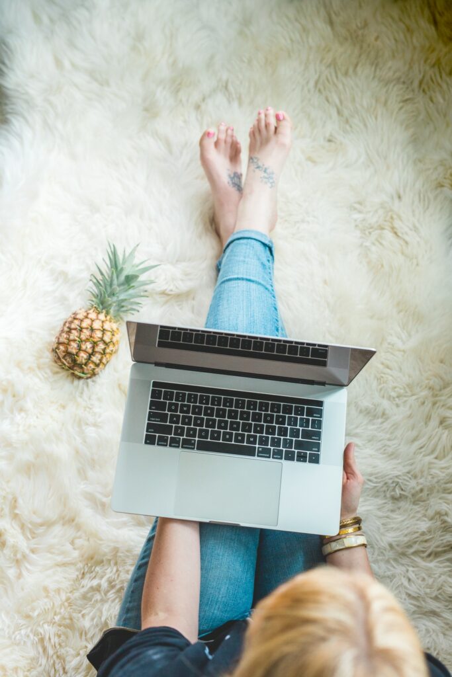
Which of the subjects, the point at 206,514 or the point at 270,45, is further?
the point at 270,45

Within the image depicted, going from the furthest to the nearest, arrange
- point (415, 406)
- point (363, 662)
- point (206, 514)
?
point (415, 406) → point (206, 514) → point (363, 662)

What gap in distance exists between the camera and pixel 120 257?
119 centimetres

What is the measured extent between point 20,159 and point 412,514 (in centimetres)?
125

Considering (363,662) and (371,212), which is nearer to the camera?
(363,662)

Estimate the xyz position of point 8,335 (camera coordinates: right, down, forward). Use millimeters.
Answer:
(-495, -7, 1119)

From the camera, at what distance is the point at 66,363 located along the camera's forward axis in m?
1.07

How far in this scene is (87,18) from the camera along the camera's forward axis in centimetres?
125

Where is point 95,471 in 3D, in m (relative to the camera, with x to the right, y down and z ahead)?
(-0.28, 0.29, 1.07)

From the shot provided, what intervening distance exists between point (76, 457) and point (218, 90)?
986mm

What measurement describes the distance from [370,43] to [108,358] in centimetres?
106

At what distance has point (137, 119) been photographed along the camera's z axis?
1.26 meters

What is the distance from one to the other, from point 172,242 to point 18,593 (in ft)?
2.73

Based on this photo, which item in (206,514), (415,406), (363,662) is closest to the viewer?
(363,662)

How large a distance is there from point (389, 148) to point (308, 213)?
0.28m

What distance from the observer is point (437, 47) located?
1295 millimetres

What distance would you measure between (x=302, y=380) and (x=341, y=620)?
0.46 meters

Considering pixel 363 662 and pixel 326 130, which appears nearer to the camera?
pixel 363 662

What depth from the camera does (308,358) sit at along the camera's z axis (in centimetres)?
77

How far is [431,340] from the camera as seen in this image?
116 centimetres

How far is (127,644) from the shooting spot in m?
0.66

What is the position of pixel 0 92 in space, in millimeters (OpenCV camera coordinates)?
(-572, -626, 1248)

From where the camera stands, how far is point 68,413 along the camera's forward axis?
110 centimetres
